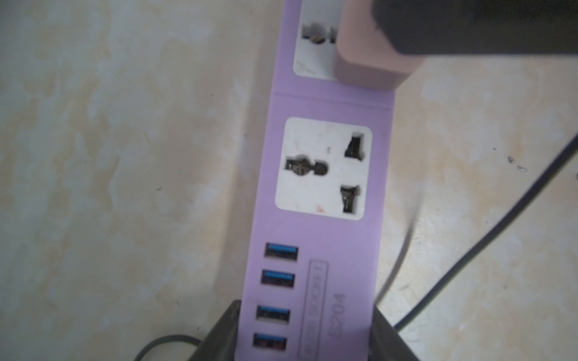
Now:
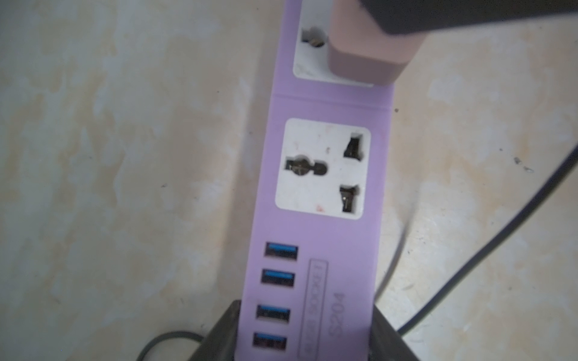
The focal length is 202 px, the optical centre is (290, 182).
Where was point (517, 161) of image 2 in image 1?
[511, 160]
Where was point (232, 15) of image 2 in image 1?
[226, 18]
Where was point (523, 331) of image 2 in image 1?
[519, 329]
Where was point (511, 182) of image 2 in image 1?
[505, 181]
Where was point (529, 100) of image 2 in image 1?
[521, 100]
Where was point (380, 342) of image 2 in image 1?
on the gripper
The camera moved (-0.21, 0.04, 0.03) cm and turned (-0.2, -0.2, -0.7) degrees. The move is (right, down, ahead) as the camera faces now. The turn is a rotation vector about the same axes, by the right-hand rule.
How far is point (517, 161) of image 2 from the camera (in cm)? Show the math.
Match in image 1: (511, 160)
Lens distortion: small
Corrected for the turn = (511, 160) rotated by (0.2, 0.2, 0.7) degrees = (513, 162)
Disparity in x = 513 - 517 = -4 px, too small to triangulate
Estimated depth ≈ 10.0 cm
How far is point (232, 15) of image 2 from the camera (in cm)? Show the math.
Match in image 1: (226, 18)
Lens distortion: small, but non-square pixels can throw off triangulation
Estimated depth ≈ 10.5 cm
